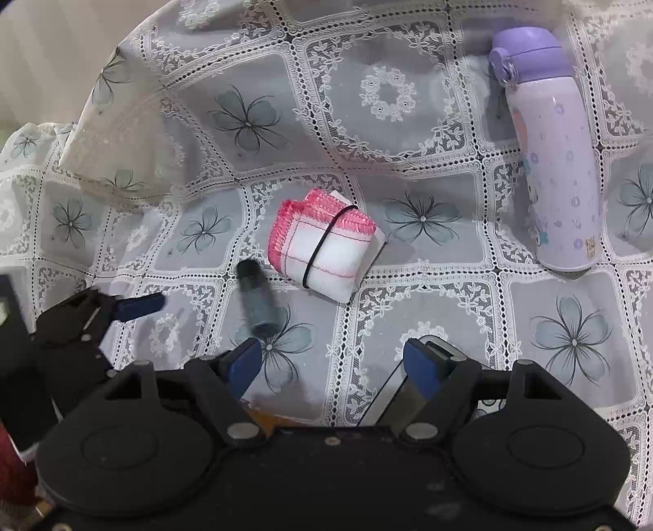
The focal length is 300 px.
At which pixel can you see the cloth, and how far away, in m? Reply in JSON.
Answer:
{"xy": [327, 255], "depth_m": 0.228}

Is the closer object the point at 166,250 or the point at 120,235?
the point at 166,250

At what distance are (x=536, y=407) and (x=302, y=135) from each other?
0.239 m

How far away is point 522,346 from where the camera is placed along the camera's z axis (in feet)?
0.623

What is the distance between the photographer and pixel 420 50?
0.594 feet

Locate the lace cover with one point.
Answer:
[388, 98]

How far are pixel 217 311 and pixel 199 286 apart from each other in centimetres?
4.2

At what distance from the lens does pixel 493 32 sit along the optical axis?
0.152 m

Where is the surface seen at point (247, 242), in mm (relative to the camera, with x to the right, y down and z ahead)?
(-92, -31, 313)

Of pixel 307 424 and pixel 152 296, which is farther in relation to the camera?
pixel 152 296

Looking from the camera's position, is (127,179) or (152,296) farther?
(127,179)

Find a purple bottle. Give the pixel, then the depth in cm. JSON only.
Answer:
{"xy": [551, 155], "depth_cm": 16.5}

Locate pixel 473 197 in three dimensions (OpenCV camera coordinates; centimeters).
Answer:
(12.0, -6.4, 24.1)

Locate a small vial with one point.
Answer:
(257, 298)

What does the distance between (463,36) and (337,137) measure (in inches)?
5.24

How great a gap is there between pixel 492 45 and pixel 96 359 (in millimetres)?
355

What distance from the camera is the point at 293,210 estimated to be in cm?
23.6

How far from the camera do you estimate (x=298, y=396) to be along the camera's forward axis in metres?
0.216

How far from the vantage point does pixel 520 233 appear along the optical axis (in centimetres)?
24.1

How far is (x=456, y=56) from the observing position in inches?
7.13

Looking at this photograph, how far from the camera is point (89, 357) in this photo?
5.82 inches
